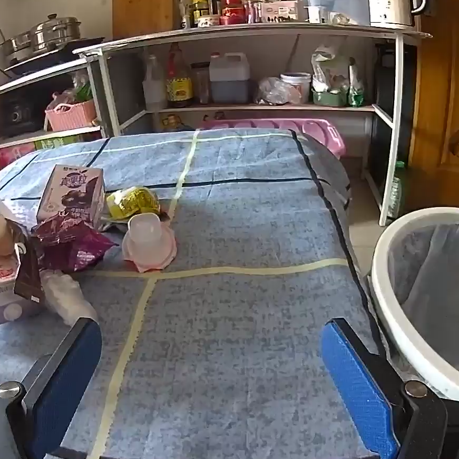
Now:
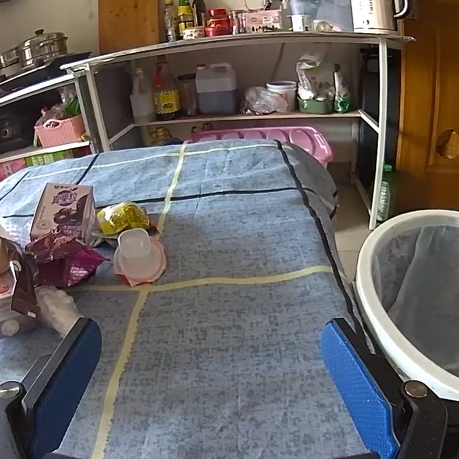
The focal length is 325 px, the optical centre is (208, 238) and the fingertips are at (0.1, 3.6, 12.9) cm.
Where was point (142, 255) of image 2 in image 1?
[151, 241]
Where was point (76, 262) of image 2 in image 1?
[83, 246]
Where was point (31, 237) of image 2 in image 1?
[37, 219]
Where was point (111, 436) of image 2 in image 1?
[113, 428]
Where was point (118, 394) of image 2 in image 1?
[123, 386]
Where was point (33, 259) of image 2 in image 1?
[39, 242]
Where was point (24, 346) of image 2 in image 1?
[26, 331]
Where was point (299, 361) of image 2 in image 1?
[311, 357]
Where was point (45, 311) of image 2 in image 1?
[49, 296]
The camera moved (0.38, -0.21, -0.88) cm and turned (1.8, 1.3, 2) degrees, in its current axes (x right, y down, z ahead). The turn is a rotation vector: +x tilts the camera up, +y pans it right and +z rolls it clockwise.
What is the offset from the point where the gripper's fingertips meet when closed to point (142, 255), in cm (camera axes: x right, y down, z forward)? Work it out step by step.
Same point in image 1: (151, 241)
Lens distortion: small
Corrected for the turn = (151, 241) rotated by (-1.8, -1.3, -2) degrees = (144, 253)
Parallax in x = 144 − 142 = 2 px, too small to triangulate
Depth ≈ 26.9 cm
Right of the camera = (x − centre x) × depth ÷ focal length = (142 − 208) × 26.9 ÷ 325 = -5.5 cm
Down from the camera = (y − centre y) × depth ÷ focal length = (255 − 238) × 26.9 ÷ 325 = 1.4 cm
Offset = (right, down, depth) − fingertips = (-5.5, 1.4, 26.9) − (0.1, 3.6, 12.9) = (-5.6, -2.2, 14.0) cm
Between the fingers? no
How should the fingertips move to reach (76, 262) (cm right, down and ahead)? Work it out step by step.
Same point in image 1: (83, 246)
Lens distortion: small
Corrected for the turn = (83, 246) rotated by (-1.8, -1.3, -2) degrees = (75, 261)
Parallax in x = 75 − 76 = -1 px, too small to triangulate
Depth ≈ 24.2 cm
Right of the camera ≈ -10.5 cm
Down from the camera ≈ 1.9 cm
Offset = (right, down, depth) − fingertips = (-10.5, 1.9, 24.2) − (0.1, 3.6, 12.9) = (-10.6, -1.7, 11.3) cm
Between the fingers? no
